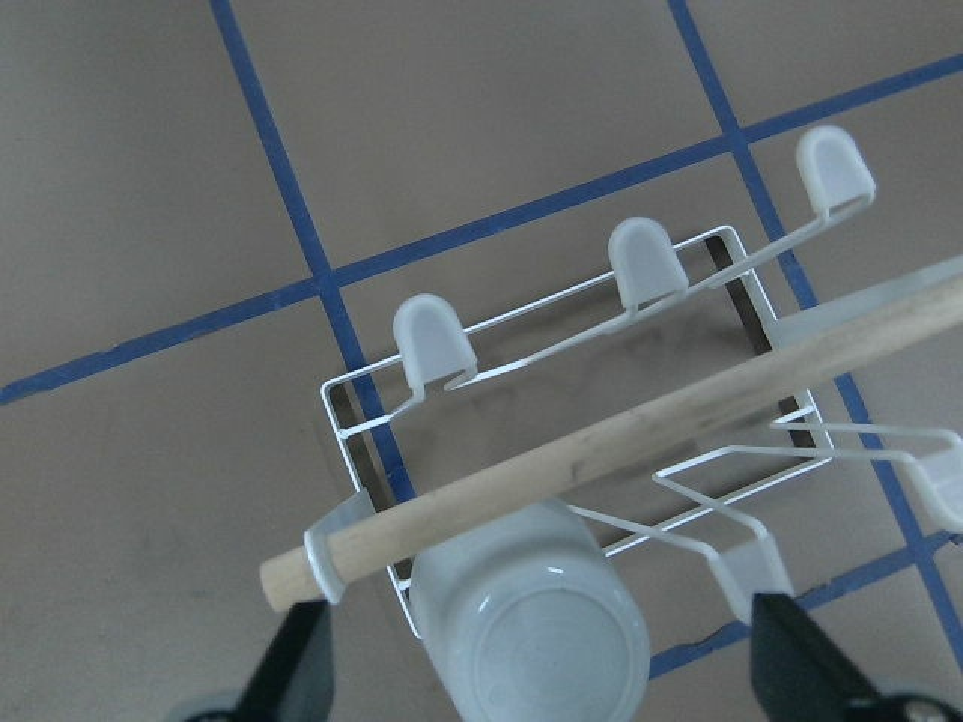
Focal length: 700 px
Q: Say whether the wooden dowel seen at <632, 436> is left of the gripper.
A: No.
Q: Along the gripper's forward direction, how far do the fingertips have left to the wooden dowel seen at <632, 436> in inches?
A: 1.1 in.
